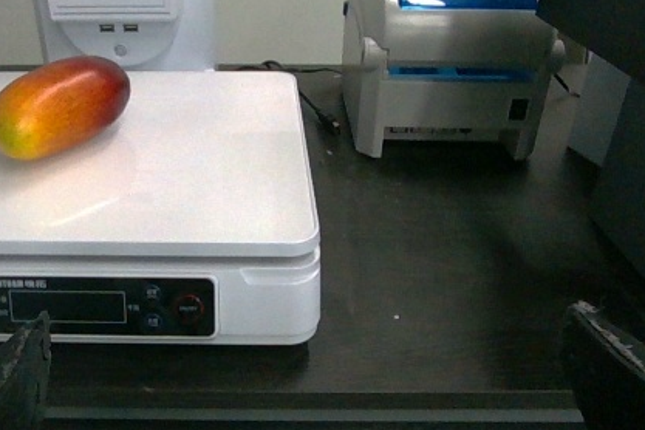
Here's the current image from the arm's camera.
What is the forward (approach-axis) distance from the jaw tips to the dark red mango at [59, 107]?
about 30.6 centimeters

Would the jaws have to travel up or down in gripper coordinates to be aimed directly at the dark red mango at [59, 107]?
down

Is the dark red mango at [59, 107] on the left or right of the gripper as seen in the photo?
left

